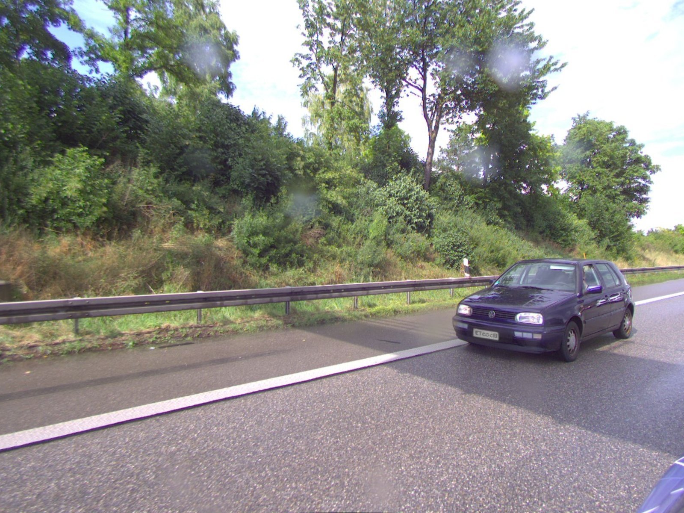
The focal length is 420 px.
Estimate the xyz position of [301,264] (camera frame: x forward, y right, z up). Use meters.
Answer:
(13.49, -1.28, -0.24)

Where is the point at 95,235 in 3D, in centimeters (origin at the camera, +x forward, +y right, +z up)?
(1105, -637, 52)

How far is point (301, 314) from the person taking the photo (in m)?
9.36

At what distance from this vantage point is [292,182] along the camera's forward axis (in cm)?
1611

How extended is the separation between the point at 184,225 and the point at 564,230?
2475 centimetres

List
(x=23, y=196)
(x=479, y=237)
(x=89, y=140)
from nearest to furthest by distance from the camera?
(x=23, y=196), (x=89, y=140), (x=479, y=237)

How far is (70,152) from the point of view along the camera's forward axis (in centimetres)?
1080

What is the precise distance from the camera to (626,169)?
36.5 m

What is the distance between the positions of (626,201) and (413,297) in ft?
100

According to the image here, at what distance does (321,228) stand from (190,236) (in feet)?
15.6

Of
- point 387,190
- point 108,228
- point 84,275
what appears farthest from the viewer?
point 387,190

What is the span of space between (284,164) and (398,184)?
5.74 m

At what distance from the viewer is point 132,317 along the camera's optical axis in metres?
8.77

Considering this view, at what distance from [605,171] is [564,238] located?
34.5 feet

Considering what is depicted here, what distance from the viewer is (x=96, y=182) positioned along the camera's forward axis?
10972 millimetres

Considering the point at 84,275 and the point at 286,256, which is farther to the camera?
the point at 286,256

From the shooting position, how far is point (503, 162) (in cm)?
2506

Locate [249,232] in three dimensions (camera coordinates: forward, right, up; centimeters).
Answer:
(1245, -271, 68)

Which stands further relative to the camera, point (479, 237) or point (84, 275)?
point (479, 237)

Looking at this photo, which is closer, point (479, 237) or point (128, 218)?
point (128, 218)

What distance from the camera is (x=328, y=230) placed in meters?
15.3

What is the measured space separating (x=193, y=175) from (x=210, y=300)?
25.7ft

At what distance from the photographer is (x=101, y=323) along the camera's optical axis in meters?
8.18
